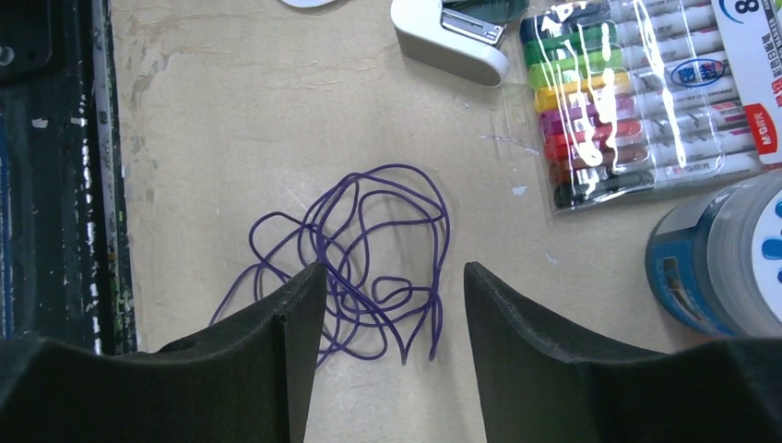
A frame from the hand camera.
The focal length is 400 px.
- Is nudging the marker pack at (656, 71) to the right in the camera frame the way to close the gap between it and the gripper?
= no
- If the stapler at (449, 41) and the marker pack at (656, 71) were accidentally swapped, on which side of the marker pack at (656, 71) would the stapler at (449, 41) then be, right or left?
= right
